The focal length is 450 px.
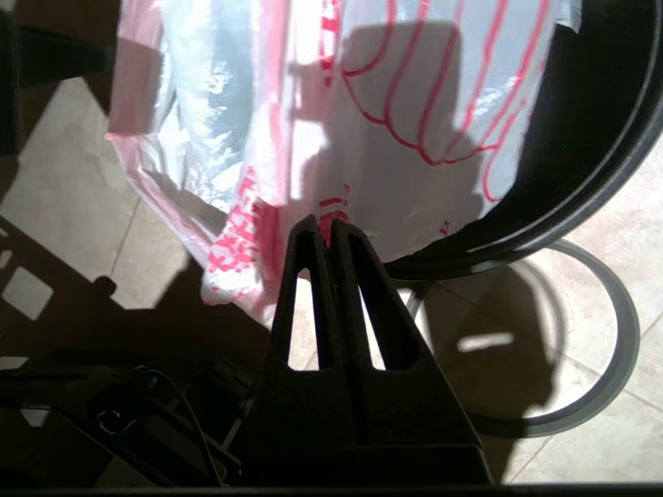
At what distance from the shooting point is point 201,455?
1.334ft

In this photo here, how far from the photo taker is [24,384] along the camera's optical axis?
41.2cm

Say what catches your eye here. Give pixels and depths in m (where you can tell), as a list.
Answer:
- black bin [610, 139]: 0.265 m
- bag [402, 104]
- grey ring [623, 359]

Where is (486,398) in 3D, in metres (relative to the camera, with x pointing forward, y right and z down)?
(0.574, 0.191, 0.188)

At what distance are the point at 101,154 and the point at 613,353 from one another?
677 millimetres

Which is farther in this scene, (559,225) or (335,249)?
(559,225)

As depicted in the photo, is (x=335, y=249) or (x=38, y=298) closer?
(x=335, y=249)

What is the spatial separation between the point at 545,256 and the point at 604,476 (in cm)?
29.2

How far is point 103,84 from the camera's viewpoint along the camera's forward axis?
55.0 centimetres

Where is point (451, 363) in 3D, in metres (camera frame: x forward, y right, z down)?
(0.570, 0.147, 0.144)

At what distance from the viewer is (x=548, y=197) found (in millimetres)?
289

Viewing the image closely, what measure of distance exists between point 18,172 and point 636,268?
0.79m

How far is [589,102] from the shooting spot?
0.28 meters

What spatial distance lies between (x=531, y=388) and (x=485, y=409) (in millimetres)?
61

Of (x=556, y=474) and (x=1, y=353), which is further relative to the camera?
(x=1, y=353)

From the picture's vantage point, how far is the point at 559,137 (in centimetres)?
30.4

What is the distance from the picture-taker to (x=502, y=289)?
53.9cm

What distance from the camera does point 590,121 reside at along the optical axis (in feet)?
0.92
